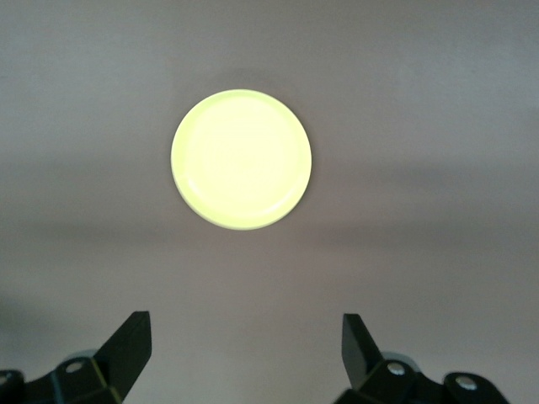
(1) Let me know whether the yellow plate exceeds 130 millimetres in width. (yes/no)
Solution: yes
